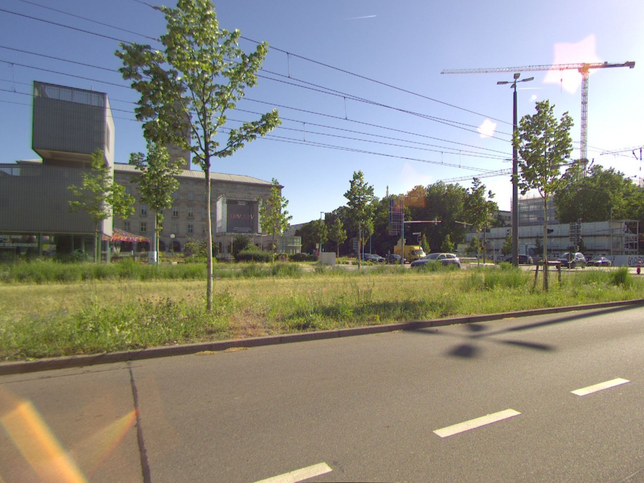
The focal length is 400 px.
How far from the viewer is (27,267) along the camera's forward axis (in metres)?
13.8

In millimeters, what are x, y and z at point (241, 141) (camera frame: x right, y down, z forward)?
(-1485, -1785, 7512)

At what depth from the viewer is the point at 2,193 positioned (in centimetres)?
3043

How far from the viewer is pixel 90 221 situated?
32530 mm

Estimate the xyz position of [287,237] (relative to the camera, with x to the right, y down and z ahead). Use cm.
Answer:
(-569, -69, 6763)

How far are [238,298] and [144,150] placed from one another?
981cm

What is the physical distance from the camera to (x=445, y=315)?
24.8 feet

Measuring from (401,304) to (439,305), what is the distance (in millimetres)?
838

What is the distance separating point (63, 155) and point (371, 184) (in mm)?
27898

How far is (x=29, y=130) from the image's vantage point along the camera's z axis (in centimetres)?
3096

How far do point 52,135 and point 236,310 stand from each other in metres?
31.8

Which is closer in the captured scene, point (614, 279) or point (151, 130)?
point (151, 130)

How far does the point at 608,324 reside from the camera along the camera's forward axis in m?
7.49

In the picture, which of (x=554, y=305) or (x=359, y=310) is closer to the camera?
(x=359, y=310)

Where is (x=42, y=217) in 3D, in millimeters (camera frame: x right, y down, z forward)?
(-20949, -1709, 31345)

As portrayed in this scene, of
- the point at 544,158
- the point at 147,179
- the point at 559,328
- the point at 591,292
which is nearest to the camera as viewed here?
the point at 559,328

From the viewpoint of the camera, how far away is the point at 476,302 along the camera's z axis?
30.1ft

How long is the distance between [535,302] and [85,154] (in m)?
36.4

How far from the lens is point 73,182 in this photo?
106 ft

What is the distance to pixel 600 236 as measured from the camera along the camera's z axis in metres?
75.7

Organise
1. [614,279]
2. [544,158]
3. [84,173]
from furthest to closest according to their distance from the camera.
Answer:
[84,173] → [614,279] → [544,158]

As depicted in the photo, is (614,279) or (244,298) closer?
(244,298)

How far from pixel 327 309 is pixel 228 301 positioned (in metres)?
1.89
